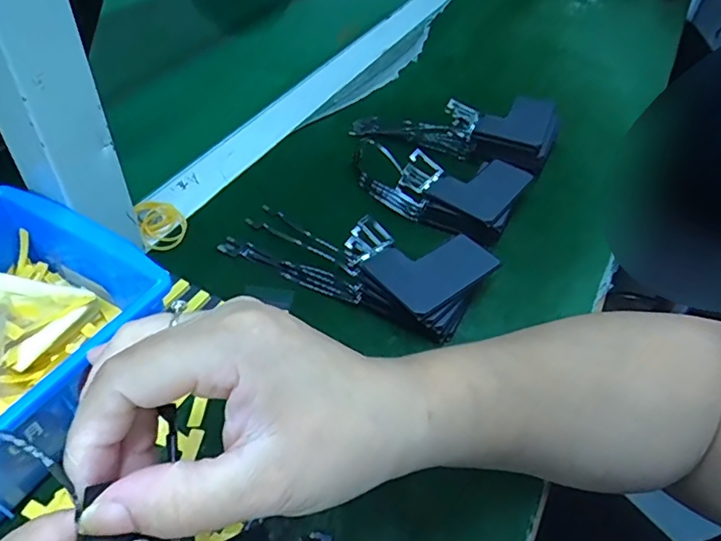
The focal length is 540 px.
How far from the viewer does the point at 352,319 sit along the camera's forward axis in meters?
0.35

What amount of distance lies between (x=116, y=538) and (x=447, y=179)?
33.7 centimetres

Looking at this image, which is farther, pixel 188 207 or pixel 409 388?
pixel 188 207

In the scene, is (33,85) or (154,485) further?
(33,85)

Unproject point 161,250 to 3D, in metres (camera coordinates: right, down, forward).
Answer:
(-0.142, -0.015, 0.384)

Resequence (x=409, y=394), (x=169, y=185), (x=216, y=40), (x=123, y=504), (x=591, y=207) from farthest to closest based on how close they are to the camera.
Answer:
(x=216, y=40) > (x=591, y=207) > (x=169, y=185) > (x=409, y=394) > (x=123, y=504)

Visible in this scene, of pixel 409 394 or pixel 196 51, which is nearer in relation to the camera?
pixel 409 394

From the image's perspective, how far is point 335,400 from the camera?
0.17m

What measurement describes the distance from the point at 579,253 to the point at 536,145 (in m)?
0.10

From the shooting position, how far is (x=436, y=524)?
0.27 meters

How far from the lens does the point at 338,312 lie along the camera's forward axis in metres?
0.36

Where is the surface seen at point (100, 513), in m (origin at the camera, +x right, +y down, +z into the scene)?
(-0.074, 0.070, 0.154)

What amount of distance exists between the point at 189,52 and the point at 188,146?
0.42 m

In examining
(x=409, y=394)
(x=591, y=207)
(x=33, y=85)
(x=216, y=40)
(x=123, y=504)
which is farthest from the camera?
(x=216, y=40)

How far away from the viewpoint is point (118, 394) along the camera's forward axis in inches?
6.07

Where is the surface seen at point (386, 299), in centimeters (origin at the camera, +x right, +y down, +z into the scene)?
(1.6, 1.8, 33.7)

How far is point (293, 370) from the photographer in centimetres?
16.4

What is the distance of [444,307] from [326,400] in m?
0.18

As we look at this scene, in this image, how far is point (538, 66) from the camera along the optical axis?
0.75 metres

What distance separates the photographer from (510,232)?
1.357ft

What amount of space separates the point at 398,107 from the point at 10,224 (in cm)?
35.7

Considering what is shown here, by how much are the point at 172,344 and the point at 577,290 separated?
31.5 cm

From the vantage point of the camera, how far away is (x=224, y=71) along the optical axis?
191.3cm
